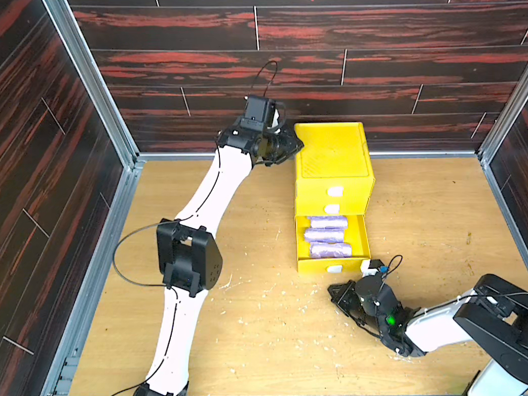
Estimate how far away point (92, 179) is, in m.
1.048
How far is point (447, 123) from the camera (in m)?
1.172
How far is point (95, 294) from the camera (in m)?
0.953
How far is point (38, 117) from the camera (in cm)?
82.9
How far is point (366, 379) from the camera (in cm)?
81.1
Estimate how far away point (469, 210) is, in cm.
110.3
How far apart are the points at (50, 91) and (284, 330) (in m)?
0.779
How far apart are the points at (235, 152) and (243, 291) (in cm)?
41.1
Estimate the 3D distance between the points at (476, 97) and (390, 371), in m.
0.795
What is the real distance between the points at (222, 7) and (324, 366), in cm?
85.5
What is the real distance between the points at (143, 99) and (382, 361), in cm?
94.8
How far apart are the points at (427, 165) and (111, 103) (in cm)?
99.8
